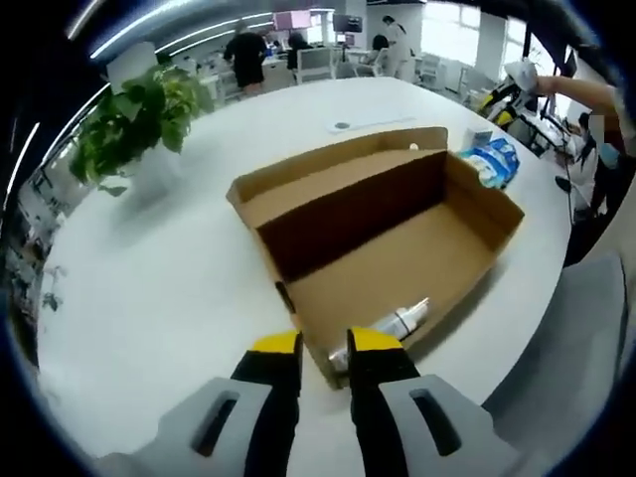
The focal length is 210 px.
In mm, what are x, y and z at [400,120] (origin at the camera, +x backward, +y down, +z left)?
(-513, -335, -216)

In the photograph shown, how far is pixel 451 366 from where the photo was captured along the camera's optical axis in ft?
0.558

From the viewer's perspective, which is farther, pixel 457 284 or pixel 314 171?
pixel 314 171

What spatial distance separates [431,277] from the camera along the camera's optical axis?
235 millimetres

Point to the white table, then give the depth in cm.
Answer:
(149, 288), 24.3 cm

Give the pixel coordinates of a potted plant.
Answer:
[139, 124]

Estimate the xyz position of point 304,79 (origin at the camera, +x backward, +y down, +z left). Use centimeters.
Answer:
(-204.0, -191.7, 26.2)

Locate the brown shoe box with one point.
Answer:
(397,247)

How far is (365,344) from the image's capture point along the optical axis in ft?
0.292

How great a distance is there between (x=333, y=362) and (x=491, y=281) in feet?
0.780

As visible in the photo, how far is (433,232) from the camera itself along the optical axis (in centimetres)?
27.6

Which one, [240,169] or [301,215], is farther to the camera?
[240,169]

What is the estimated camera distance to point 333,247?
266 millimetres

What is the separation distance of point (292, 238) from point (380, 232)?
12.5 centimetres

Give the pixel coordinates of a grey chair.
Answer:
[576,328]

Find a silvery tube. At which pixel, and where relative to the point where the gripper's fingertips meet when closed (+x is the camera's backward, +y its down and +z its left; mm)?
(394, 324), offset (-58, 34, -68)

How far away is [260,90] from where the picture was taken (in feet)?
6.941

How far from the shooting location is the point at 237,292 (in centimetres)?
24.1

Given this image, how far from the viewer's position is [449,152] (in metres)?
0.255

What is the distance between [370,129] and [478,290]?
43.5 cm

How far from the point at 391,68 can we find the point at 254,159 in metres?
3.524

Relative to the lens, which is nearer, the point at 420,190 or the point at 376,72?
the point at 420,190
